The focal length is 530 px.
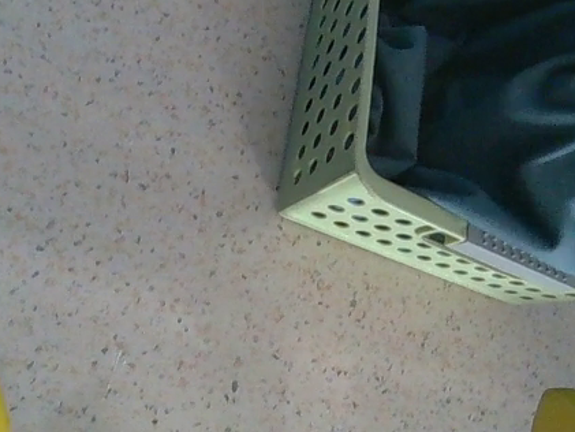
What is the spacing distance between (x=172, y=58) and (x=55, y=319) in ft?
0.48

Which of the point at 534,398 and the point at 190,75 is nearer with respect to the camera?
the point at 190,75

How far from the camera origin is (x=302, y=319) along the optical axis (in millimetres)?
282

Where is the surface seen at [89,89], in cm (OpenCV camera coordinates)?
(-9.7, -6.2, 25.4)

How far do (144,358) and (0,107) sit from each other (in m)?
0.13

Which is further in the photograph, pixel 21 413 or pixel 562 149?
pixel 562 149

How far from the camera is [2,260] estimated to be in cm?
21.5

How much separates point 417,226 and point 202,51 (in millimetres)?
151

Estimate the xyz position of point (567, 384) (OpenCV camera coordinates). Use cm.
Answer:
(19.5, 11.8, 37.8)

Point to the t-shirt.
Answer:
(534, 70)

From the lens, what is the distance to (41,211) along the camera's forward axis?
0.23m

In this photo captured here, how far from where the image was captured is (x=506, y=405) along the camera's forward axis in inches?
13.45

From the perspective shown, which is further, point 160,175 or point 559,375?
point 559,375

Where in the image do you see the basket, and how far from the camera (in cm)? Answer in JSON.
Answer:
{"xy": [336, 111], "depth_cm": 24.9}

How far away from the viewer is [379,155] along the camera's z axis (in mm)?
262

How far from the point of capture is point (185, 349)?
24.5 cm

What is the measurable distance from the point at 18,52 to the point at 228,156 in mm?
113

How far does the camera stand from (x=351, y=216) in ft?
0.86

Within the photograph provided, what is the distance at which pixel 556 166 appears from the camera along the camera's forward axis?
0.24 m
